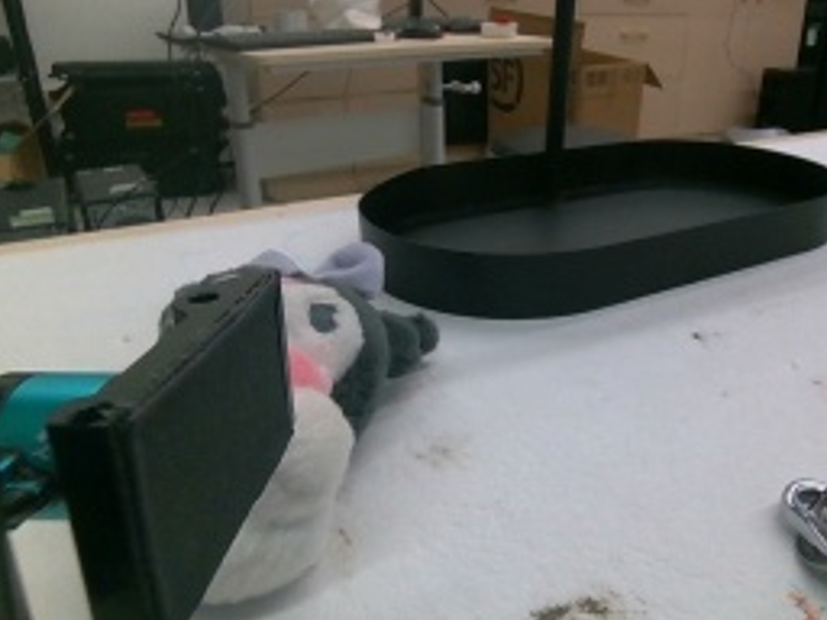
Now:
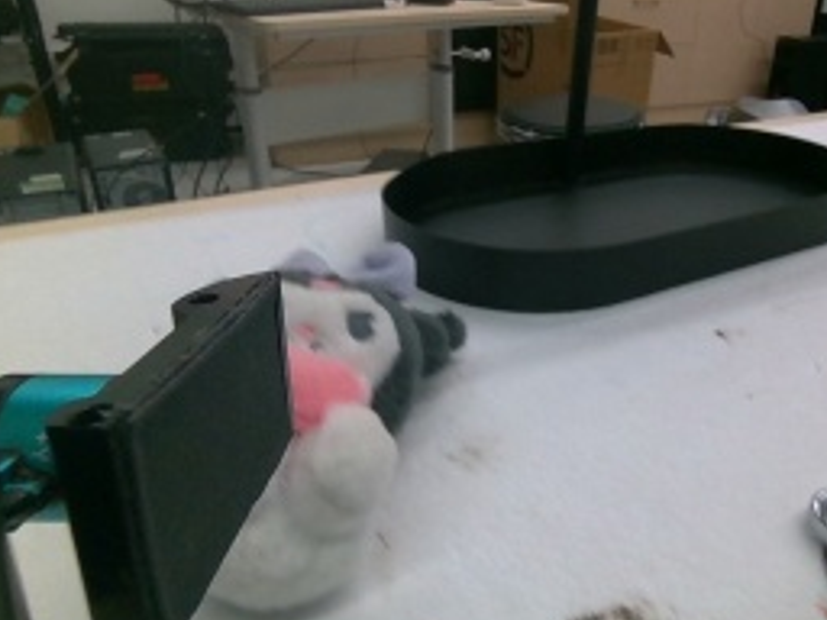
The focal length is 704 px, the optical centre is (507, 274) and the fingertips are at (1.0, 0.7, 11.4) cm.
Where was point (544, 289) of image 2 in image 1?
[521, 296]
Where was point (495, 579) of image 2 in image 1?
[459, 573]
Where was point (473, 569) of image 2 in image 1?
[436, 564]
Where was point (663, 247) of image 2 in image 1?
[644, 253]
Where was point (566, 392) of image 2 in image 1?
[539, 393]
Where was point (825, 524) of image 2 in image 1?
[798, 514]
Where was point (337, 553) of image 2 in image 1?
[291, 545]
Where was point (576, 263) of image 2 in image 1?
[555, 270]
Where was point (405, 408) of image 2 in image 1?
[371, 405]
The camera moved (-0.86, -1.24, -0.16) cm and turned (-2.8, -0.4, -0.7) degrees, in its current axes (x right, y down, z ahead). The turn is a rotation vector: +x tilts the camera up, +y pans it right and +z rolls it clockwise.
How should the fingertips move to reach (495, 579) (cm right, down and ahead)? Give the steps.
Same point in image 1: (459, 573)
Lens distortion: small
Corrected for the turn = (459, 573) rotated by (2.8, 0.4, 0.7) degrees = (461, 532)
Disparity in y = 532 - 579 = -47 px
Pixels from centre = 532 - 274 = 258 px
Depth = (focal length · move down - pixels from centre · move ahead) / disparity = (704 · (-1.24) - 258 · (-0.16)) / (-47) = (-872.96 - (-41.28)) / (-47) = -831.68 / (-47) = 17.7 cm
Right of the camera = (x - centre x) · depth / focal length = (495 - 507) · 17.7 / 704 = -0.3 cm
Down from the camera = (y - centre y) · depth / focal length = (579 - 274) · 17.7 / 704 = 7.7 cm
From the fingertips = (right, down, depth) - fingertips = (-0.3, 7.7, 17.7) - (1.0, 0.7, 11.4) = (-1.3, 7.0, 6.3) cm
Between the fingers? no
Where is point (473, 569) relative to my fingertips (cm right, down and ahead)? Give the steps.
Same point in image 1: (436, 564)
Lens distortion: small
Corrected for the turn = (436, 564) rotated by (2.8, 0.4, 0.7) degrees = (439, 524)
Disparity in y = 524 - 569 = -45 px
Pixels from centre = 524 - 274 = 250 px
Depth = (focal length · move down - pixels from centre · move ahead) / disparity = (704 · (-1.24) - 250 · (-0.16)) / (-45) = (-872.96 - (-40)) / (-45) = -832.96 / (-45) = 18.5 cm
Right of the camera = (x - centre x) · depth / focal length = (473 - 507) · 18.5 / 704 = -0.9 cm
Down from the camera = (y - centre y) · depth / focal length = (569 - 274) · 18.5 / 704 = 7.8 cm
From the fingertips = (right, down, depth) - fingertips = (-0.9, 7.8, 18.5) - (1.0, 0.7, 11.4) = (-1.9, 7.1, 7.1) cm
Between the fingers? no
